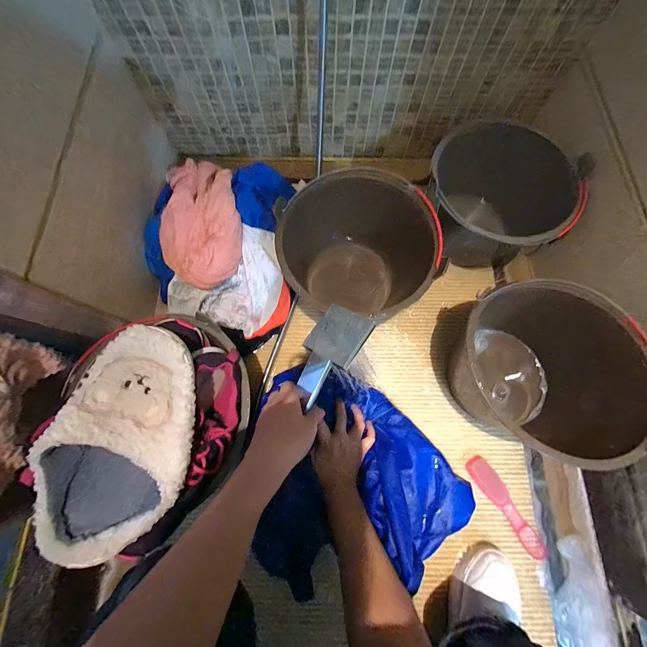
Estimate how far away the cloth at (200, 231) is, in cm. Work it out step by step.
Opposite edges: (200, 160), (200, 289)
Real size across the line of sight ≈ 25.3 cm
Size in pixels = 289 − 160 = 129 px
Focal length ≈ 280 px
Distance = focal length × real size / size in pixels = 280 × 25.3 / 129 = 54.9 cm
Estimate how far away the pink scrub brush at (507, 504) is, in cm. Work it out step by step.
Opposite edges: (470, 458), (545, 557)
Real size across the line of sight ≈ 22.7 cm
Size in pixels = √((545 − 470)² + (557 − 458)²) = 124 px
Distance = focal length × real size / size in pixels = 280 × 22.7 / 124 = 51.3 cm
